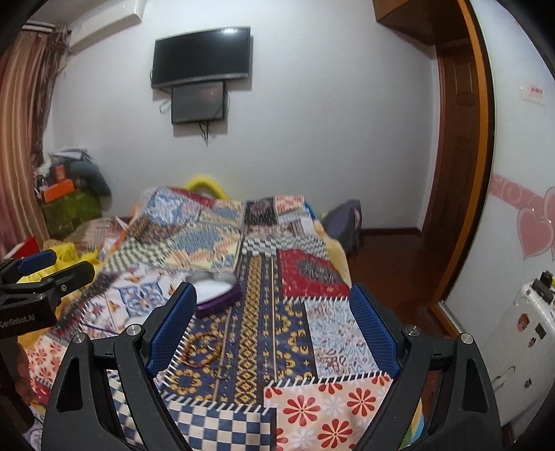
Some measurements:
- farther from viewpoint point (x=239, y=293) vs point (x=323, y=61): Point (x=323, y=61).
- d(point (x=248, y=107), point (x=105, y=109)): 125.5 cm.
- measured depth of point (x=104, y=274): 41.9 cm.
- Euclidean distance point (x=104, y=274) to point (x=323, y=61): 179.4 cm.
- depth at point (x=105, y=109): 119.1 cm.
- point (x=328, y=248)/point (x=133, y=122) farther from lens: Point (x=133, y=122).
